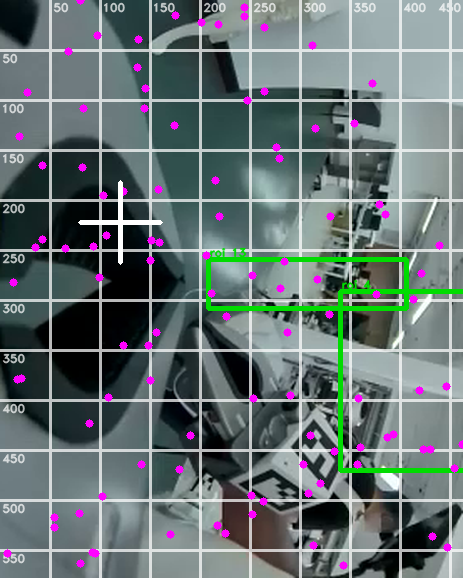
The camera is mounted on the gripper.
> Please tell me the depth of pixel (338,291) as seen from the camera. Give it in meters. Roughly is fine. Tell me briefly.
I'd estimate 5.1 metres.
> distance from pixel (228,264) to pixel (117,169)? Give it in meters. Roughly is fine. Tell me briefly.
Estimated: 2.1 metres.
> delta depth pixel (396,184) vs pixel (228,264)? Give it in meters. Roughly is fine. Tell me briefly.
1.4 metres more distance.
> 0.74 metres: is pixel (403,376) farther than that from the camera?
yes
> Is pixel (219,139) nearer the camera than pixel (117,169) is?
no
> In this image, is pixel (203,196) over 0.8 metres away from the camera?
yes
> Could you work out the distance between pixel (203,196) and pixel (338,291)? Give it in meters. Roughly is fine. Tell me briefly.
The distance is about 4.3 metres.
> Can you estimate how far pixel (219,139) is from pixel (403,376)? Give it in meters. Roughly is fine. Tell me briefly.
Best guess: 2.4 metres.
